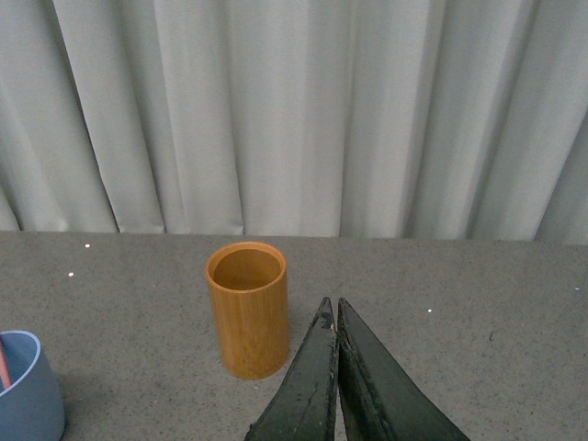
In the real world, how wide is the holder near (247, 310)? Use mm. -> 78 mm
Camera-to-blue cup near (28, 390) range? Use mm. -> 295 mm
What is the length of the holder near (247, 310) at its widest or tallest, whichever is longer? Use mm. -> 150 mm
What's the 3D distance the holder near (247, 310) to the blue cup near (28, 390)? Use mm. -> 187 mm
